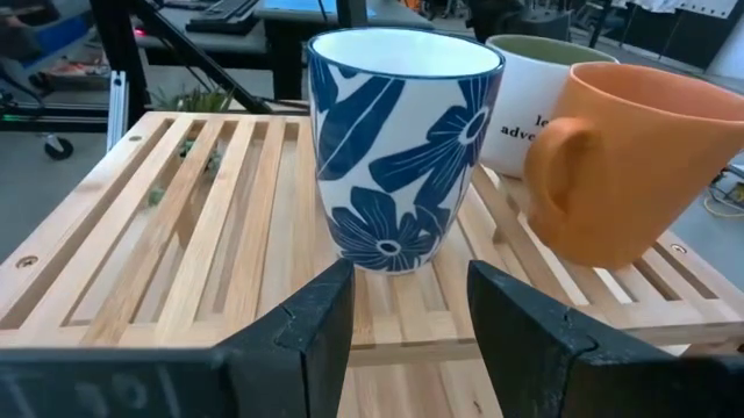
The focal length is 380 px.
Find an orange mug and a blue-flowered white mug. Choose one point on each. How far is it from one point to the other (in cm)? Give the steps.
Orange mug: pixel (639, 163), depth: about 17.7 cm
Blue-flowered white mug: pixel (400, 151), depth: about 14.6 cm
Gap in the image plane: about 11.6 cm
Depth gap = 17.7 - 14.6 = 3.1 cm
Straight-line distance = sqrt(gap in the image plane^2 + depth gap^2) = sqrt(11.6^2 + 3.1^2) = 12.0 cm
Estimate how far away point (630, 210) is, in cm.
19.6
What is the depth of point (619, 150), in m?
0.178
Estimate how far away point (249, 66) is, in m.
0.938
